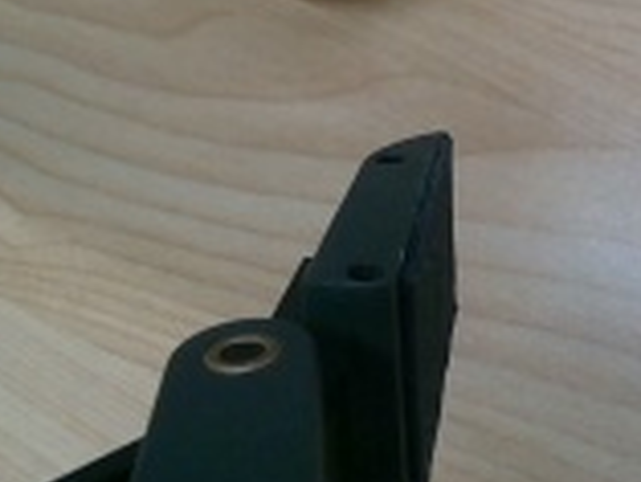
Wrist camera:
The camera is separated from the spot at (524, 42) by 0.202 metres.
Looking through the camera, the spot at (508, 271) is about 0.181 metres away.
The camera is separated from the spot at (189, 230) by 0.210 metres.
